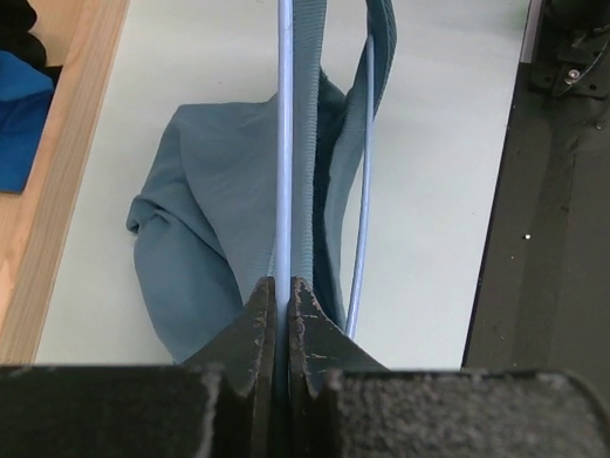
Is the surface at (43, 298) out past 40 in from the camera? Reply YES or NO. NO
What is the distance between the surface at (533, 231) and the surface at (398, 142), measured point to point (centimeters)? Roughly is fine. 14 cm
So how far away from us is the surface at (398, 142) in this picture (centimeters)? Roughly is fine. 45 cm
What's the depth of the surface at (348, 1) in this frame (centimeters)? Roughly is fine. 52 cm
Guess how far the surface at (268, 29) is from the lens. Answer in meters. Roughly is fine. 0.51 m
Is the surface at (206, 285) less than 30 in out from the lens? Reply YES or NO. YES
